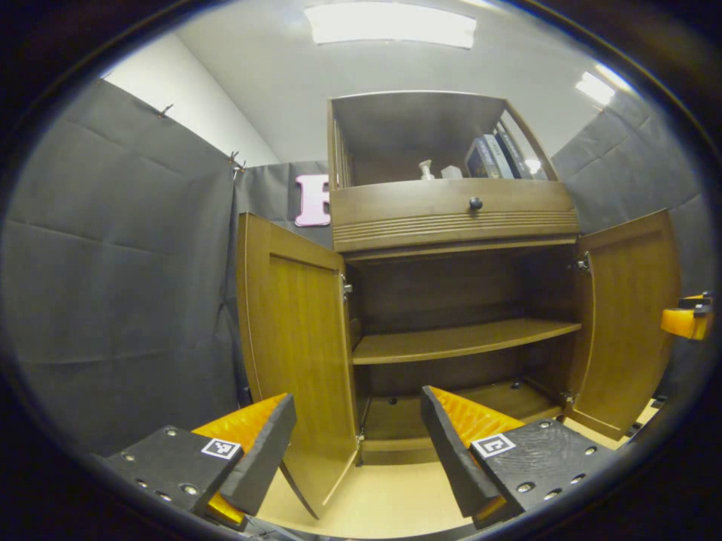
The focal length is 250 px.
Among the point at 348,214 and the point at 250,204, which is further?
the point at 250,204

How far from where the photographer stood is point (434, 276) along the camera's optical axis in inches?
29.82

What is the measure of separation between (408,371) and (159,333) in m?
0.904

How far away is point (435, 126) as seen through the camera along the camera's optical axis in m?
0.739

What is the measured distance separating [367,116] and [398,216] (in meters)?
0.570

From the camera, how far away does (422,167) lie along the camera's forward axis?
748 mm

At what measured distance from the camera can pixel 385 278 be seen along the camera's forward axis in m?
0.769

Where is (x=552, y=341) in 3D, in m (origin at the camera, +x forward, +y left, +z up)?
(0.524, -0.578, -0.239)

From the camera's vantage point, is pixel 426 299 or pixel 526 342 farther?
pixel 426 299

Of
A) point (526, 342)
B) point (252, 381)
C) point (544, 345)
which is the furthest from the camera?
point (544, 345)

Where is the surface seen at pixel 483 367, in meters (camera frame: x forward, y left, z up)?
(0.732, -0.453, -0.402)

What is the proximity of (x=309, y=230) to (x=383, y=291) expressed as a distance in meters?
0.612

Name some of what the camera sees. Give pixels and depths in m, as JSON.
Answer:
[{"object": "wooden shoe cabinet", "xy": [453, 218], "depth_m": 0.452}]

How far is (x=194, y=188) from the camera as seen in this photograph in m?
0.891

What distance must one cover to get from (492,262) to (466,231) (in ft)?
1.283

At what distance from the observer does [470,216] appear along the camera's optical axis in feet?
1.472

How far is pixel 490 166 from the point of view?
0.631 metres

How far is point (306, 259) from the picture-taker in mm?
300
